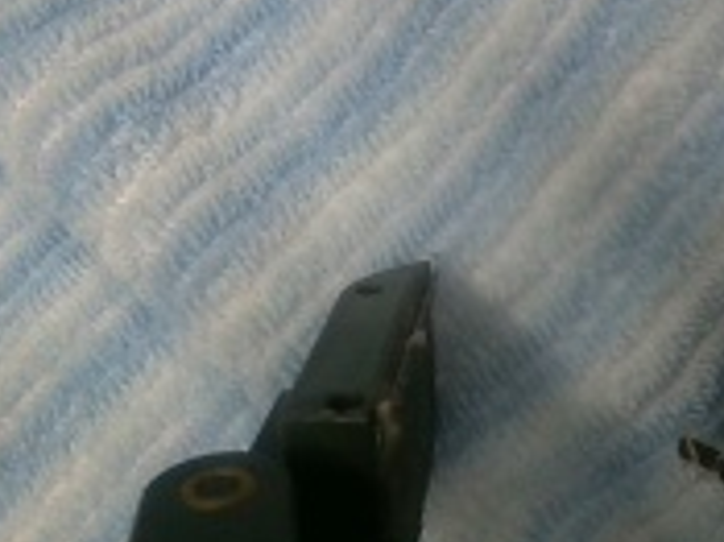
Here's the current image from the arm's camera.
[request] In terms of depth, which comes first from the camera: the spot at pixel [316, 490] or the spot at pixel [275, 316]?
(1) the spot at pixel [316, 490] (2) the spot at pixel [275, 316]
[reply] 1
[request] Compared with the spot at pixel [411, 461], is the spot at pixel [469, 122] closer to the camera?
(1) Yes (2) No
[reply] 2
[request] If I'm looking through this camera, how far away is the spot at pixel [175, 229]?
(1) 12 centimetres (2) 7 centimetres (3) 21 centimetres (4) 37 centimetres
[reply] 1
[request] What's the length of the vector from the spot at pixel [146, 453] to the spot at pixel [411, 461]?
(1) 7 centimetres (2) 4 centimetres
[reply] 2
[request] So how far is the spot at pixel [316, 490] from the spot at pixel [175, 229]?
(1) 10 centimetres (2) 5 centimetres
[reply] 2
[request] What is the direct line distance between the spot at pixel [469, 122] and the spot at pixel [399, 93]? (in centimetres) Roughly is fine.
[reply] 1 centimetre
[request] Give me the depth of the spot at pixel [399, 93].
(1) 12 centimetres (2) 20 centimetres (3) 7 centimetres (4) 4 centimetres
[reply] 1
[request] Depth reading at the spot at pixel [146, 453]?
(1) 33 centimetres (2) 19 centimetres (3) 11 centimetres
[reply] 3
